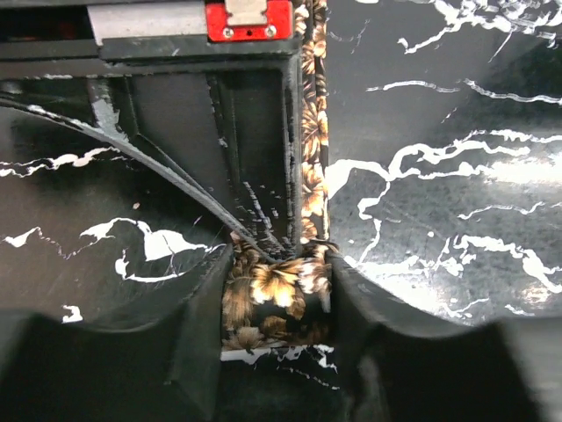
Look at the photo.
point x=140, y=132 depth from viewpoint ... 11.7 centimetres
point x=324, y=277 z distance from camera ... 12.4 centimetres
sensor-to-point x=233, y=393 distance ... 13.6 centimetres
point x=496, y=249 depth estimate ... 16.5 centimetres
sensor-to-point x=399, y=314 distance ... 7.7 centimetres
3D dist point x=324, y=277 to point x=370, y=262 ... 4.3 centimetres
